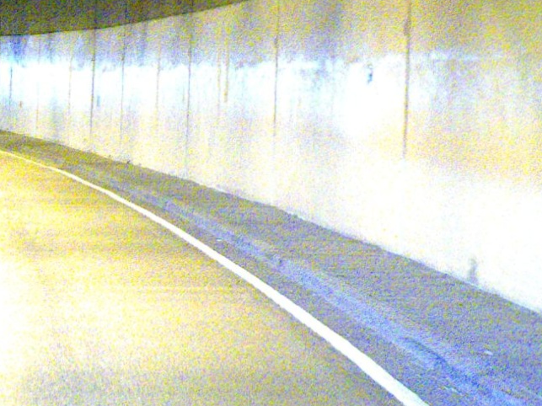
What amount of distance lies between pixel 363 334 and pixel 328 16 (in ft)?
48.6

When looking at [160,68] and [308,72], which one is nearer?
[308,72]

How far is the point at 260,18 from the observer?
3981 cm

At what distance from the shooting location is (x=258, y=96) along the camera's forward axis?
40.1m

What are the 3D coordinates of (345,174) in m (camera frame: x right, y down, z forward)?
(0.80, -0.31, 31.25)

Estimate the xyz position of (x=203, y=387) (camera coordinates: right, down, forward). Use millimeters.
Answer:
(-353, 964, 15203)

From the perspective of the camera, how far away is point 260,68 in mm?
40198

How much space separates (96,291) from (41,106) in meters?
53.8

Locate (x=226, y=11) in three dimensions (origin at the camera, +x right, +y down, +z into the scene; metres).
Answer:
(-0.69, -2.92, 44.30)

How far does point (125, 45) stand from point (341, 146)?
30160 millimetres

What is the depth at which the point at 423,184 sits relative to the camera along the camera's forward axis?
25.8 m

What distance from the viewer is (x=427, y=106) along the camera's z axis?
25498mm

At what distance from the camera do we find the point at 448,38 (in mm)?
24596

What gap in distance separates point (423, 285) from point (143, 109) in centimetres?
3473

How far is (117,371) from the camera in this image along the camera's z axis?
15964 millimetres

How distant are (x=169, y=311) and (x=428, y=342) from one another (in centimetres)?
343

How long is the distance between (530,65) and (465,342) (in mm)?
4217

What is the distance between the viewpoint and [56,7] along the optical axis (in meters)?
73.6

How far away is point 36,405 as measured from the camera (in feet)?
47.0
